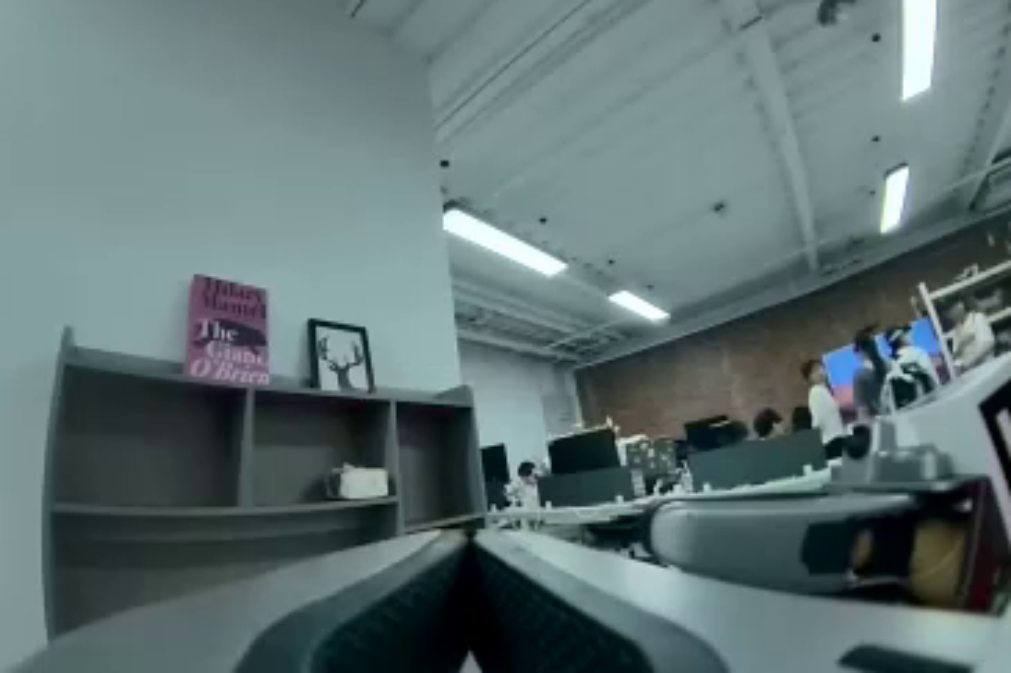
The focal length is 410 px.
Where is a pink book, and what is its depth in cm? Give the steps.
Pixel: (225, 328)
Edge pixels: (189, 329), (267, 329)
Size in the image = 267 - 189 = 78 px
Real size ≈ 15.1 cm
Depth = focal length * real size / size in the image = 410 * 15.1 / 78 = 79.4 cm
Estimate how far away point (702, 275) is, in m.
3.991
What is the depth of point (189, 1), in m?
0.986
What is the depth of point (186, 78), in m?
0.914
